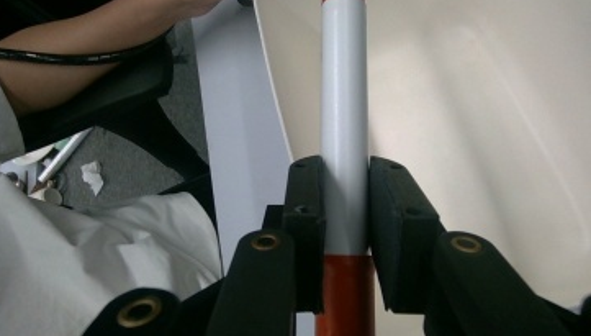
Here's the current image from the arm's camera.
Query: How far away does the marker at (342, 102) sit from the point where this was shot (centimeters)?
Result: Approximately 10.2cm
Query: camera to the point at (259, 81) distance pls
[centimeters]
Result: Approximately 39.7cm
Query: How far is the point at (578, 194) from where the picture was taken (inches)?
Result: Approximately 10.0in
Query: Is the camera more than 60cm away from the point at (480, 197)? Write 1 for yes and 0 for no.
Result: 0
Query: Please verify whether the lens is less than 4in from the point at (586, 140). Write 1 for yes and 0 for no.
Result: 0
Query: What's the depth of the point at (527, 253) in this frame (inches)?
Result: Approximately 10.2in
